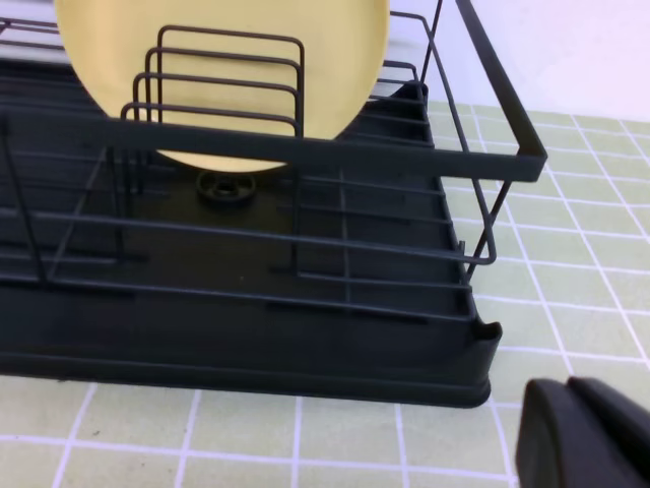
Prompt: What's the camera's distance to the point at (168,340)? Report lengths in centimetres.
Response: 32.1

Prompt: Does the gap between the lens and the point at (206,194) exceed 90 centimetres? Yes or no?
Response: no

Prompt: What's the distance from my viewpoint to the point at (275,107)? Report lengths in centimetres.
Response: 40.9

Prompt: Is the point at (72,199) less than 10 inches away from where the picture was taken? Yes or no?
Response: no

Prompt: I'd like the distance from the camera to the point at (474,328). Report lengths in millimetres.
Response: 351

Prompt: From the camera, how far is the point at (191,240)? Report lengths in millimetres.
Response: 379

